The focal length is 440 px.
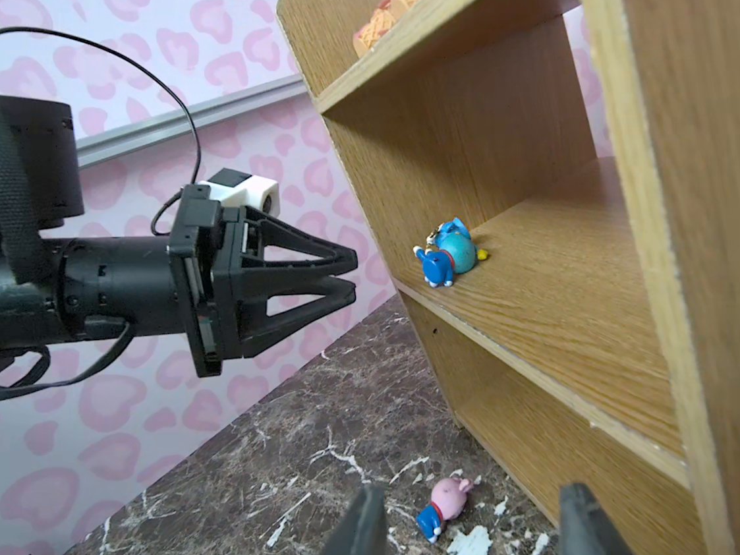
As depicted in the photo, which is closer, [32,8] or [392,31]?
[392,31]

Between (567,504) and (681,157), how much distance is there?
75 mm

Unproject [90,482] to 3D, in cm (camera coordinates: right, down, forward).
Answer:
(-35.5, 25.1, 69.6)

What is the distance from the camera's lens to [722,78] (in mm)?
88

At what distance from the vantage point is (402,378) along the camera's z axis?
598 mm

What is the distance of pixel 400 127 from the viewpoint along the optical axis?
385 millimetres

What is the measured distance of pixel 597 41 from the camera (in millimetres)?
86

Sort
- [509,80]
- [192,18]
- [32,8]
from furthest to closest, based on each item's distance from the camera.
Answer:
[192,18], [32,8], [509,80]

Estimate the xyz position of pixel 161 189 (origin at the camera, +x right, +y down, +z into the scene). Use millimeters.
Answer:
(-288, -121, 718)

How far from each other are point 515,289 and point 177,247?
0.194m

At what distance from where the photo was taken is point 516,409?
406 mm

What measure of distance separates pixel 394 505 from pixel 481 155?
1.030 feet

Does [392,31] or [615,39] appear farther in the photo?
[392,31]

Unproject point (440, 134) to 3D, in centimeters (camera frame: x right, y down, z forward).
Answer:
(6.6, -12.2, 39.5)

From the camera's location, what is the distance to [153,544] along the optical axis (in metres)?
0.558

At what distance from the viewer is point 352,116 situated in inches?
14.74

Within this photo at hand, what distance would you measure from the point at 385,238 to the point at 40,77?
52.4 centimetres

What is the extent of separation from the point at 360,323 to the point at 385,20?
1.898ft

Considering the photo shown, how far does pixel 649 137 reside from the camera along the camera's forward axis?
3.33 inches

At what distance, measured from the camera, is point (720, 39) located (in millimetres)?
86

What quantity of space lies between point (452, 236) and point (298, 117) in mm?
555

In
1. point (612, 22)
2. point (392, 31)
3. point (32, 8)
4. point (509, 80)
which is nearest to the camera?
point (612, 22)

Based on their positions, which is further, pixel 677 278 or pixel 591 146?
pixel 591 146
